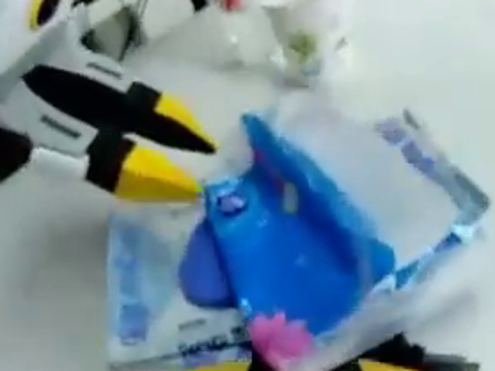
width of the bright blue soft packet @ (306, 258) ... 6 cm
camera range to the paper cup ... 25 cm
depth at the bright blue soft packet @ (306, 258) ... 16 cm
